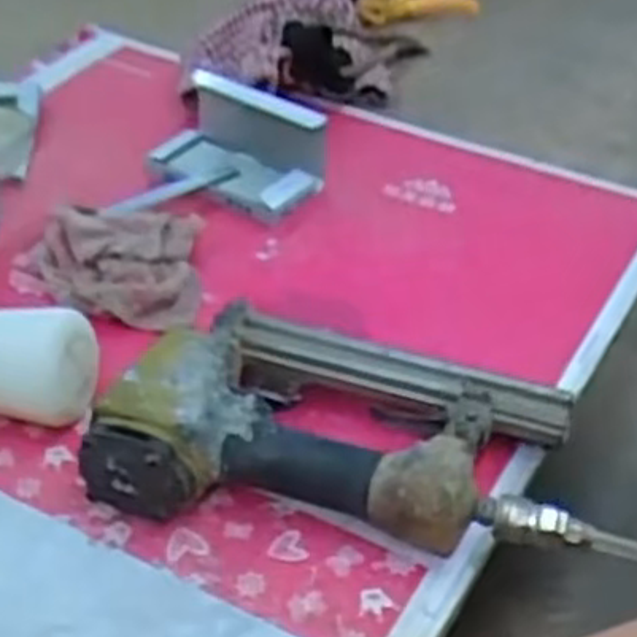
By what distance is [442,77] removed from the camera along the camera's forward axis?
40.11 inches

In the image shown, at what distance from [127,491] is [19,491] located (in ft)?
0.248

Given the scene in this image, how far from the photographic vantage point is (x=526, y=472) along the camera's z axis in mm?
608

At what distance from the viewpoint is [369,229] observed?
31.45 inches

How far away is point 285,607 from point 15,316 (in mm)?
230

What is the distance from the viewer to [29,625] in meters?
0.497

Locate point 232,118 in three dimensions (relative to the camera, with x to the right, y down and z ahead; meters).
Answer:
(-0.067, -0.156, 0.863)

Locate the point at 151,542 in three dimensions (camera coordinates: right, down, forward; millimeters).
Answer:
(-87, 117, 560)

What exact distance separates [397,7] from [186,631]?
786mm

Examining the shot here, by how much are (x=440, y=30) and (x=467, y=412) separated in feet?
2.003

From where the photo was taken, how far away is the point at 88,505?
0.571 meters

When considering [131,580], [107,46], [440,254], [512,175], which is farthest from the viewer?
[107,46]

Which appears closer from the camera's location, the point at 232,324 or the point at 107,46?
the point at 232,324

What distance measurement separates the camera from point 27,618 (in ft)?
1.640

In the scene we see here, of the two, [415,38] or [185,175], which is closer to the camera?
[185,175]

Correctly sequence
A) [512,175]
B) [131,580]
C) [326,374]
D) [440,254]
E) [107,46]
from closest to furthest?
[131,580] → [326,374] → [440,254] → [512,175] → [107,46]

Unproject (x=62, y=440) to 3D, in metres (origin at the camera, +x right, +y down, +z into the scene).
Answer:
(-0.145, 0.070, 0.614)

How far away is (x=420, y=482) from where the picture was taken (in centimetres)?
53.1

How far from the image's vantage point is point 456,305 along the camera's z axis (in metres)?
0.799

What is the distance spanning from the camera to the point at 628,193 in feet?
2.832

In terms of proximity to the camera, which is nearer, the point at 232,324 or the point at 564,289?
the point at 232,324

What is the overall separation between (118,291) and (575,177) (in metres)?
0.394

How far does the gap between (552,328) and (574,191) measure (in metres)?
0.116
